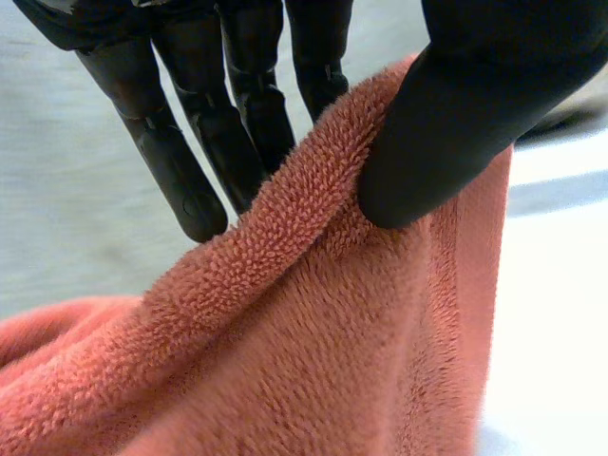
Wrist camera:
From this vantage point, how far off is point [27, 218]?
506 millimeters.
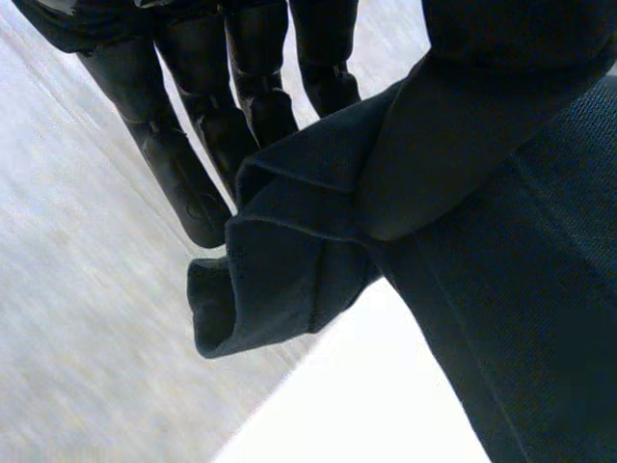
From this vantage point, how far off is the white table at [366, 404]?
416 millimeters.
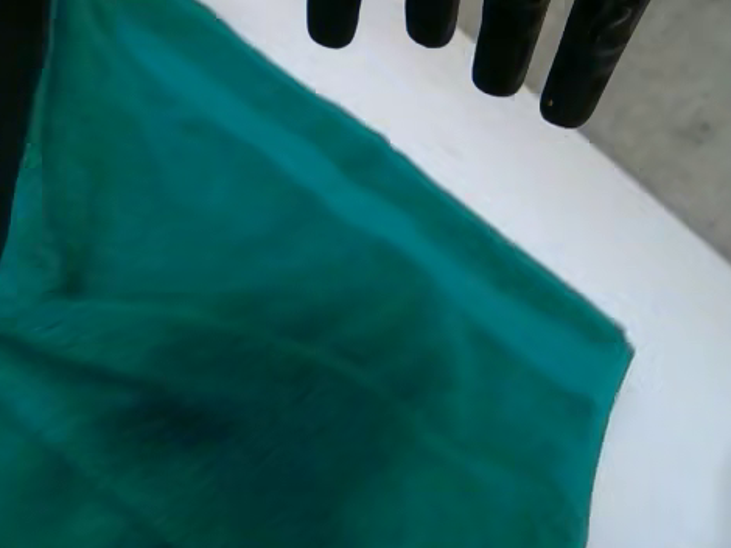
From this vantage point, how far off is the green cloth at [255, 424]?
242 millimeters.
